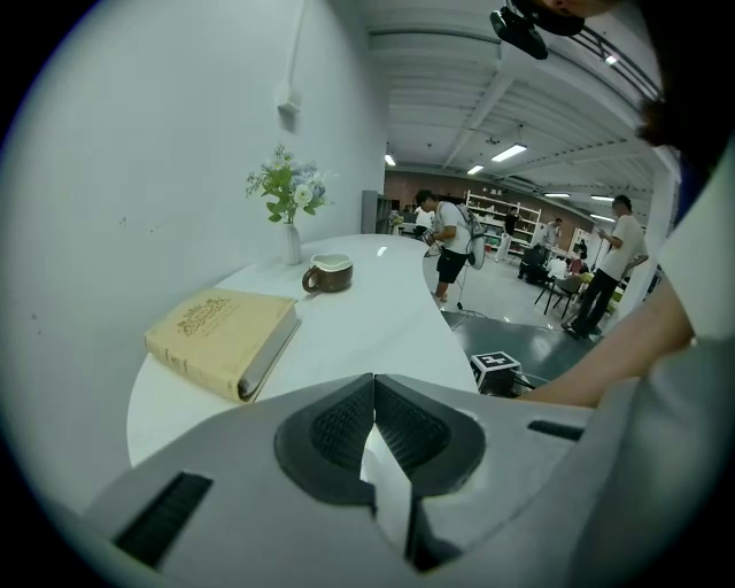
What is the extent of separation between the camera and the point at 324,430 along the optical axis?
0.061m

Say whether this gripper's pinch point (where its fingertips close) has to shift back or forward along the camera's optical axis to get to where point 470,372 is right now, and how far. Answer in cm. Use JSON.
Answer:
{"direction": "forward", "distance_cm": 10.1}

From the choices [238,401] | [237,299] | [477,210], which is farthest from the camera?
[477,210]

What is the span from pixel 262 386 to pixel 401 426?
17.8 cm

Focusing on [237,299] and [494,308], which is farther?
[494,308]

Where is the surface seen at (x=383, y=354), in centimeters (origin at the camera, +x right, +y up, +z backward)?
(1.8, -8.9, -23.9)

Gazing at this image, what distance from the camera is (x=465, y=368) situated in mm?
218

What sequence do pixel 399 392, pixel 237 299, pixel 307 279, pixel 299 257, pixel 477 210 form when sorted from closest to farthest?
pixel 399 392 < pixel 237 299 < pixel 307 279 < pixel 299 257 < pixel 477 210

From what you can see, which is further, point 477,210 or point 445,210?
point 477,210

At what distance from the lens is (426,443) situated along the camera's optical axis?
61 mm

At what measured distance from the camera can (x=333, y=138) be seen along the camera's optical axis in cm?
76.1

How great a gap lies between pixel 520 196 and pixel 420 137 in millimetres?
3800

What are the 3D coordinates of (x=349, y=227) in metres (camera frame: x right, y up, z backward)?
(-0.158, 0.490, -1.276)

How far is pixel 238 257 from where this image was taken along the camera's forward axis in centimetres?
44.7

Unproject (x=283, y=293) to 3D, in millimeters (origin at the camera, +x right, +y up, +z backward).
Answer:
(-194, -3, -361)

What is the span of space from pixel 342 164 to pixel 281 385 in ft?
3.913

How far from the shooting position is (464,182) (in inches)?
167.40

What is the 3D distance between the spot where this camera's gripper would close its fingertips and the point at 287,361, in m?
0.163

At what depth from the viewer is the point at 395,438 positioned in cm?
8.3

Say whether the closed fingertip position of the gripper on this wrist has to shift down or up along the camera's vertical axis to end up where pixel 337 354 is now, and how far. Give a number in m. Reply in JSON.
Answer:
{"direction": "down", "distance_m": 0.034}

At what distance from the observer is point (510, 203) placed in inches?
163.03

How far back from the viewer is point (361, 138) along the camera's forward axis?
1096mm

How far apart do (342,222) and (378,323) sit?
1.015 meters

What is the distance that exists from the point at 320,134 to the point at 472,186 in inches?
213.06

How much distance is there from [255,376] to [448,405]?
0.197 meters

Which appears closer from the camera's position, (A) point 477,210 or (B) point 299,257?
(B) point 299,257

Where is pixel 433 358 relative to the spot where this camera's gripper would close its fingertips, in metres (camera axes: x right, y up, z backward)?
(0.083, -0.044, -0.124)
